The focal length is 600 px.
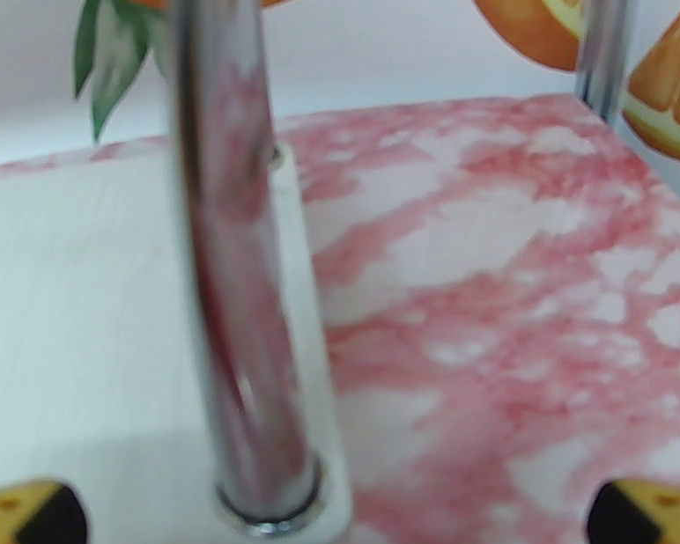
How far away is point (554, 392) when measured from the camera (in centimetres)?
24.0

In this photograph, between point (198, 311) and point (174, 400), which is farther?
point (174, 400)

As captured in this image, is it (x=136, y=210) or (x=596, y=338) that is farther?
(x=596, y=338)

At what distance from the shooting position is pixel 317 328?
187 mm

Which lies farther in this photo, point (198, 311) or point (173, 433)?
point (173, 433)

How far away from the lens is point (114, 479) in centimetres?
14.6

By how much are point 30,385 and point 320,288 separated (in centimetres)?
15.7

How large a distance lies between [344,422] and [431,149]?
219mm

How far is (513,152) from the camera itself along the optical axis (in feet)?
1.267

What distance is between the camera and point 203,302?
8.6 centimetres

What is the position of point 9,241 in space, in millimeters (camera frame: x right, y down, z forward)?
(-143, -12, 224)

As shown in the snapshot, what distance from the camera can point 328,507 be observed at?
0.141 metres

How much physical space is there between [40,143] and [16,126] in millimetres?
26

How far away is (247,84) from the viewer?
0.071m

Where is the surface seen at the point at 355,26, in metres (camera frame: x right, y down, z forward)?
(0.012, -0.184, 0.416)

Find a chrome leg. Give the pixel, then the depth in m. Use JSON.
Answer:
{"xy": [240, 311], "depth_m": 0.091}

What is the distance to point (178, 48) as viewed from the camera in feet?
0.199

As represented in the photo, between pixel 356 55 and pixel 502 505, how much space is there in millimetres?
345
